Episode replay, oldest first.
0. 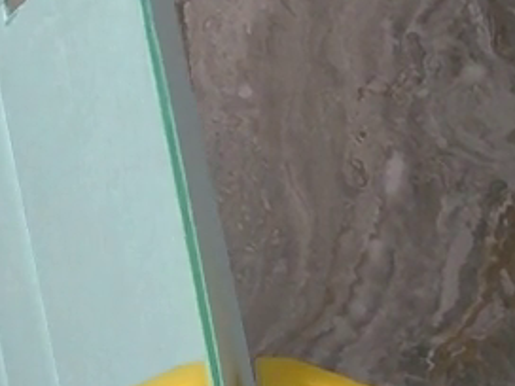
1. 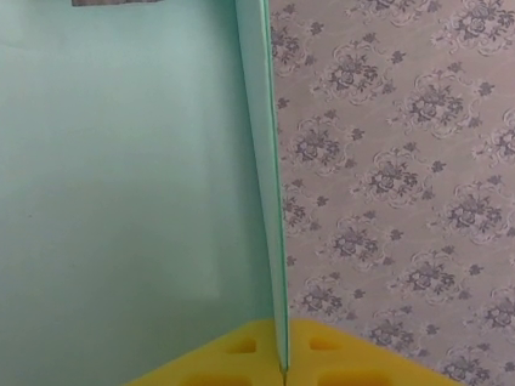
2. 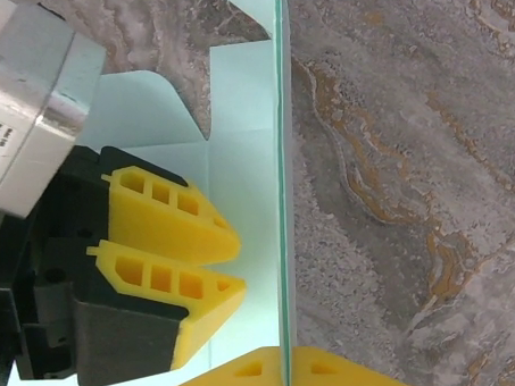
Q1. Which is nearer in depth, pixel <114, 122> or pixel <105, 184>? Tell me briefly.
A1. Pixel <105, 184>, it seems.

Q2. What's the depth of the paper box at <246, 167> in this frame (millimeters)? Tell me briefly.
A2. Estimated at 221 millimeters.

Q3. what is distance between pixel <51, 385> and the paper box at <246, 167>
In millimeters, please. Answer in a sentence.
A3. The distance is about 150 millimeters.

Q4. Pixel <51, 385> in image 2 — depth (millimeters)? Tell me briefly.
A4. About 231 millimeters.

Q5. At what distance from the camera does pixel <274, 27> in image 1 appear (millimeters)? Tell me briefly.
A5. Looks like 487 millimeters.

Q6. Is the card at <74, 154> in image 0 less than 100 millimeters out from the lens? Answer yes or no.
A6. no

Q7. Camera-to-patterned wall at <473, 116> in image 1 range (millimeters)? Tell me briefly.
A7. About 442 millimeters from the camera.

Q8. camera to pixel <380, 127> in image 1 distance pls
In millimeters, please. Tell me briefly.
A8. Close to 478 millimeters.

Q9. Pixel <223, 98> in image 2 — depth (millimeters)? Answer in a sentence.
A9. It's roughly 227 millimeters from the lens.

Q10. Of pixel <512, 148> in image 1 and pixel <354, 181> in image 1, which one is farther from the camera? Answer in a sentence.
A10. Pixel <354, 181> in image 1 is more distant.

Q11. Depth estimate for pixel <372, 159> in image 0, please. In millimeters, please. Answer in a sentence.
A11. Its depth is about 498 millimeters.

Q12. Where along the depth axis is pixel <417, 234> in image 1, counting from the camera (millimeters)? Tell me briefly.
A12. About 498 millimeters from the camera.

